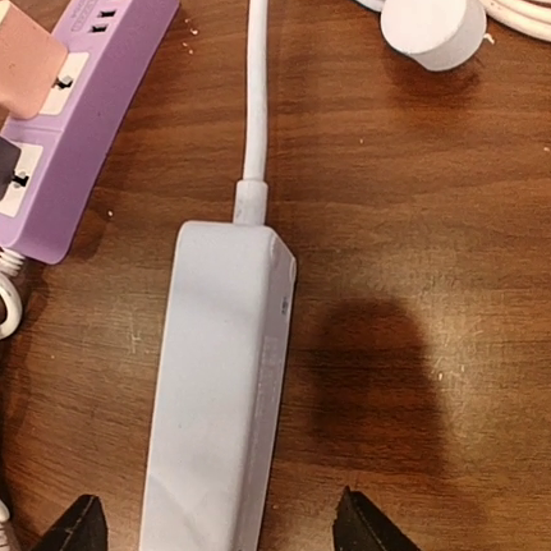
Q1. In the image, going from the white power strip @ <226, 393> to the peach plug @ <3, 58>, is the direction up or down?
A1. up

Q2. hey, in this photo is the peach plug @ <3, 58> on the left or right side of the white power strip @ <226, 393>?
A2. left

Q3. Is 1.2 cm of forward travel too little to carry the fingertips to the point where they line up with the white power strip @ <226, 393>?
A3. yes

